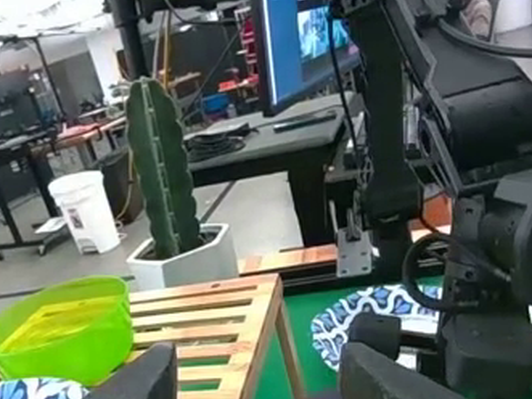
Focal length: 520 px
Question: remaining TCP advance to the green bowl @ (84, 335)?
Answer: roughly 0.211 m

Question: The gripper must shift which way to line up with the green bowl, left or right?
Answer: left

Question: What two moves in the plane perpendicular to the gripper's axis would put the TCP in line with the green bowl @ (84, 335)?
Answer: 0.095 m left and 0.099 m down

